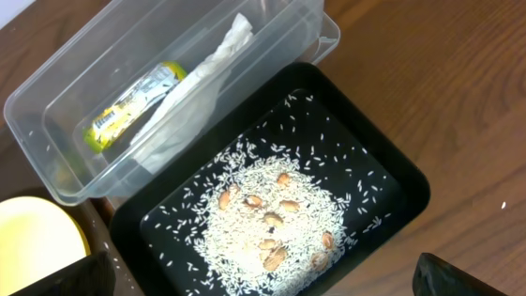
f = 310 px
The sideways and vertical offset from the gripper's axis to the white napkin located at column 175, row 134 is 85 mm to the left and 25 mm down.
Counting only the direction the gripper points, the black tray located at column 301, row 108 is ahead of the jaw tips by 260 mm.
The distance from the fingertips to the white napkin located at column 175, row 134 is 234 mm.
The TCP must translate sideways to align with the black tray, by 44 mm to the right.
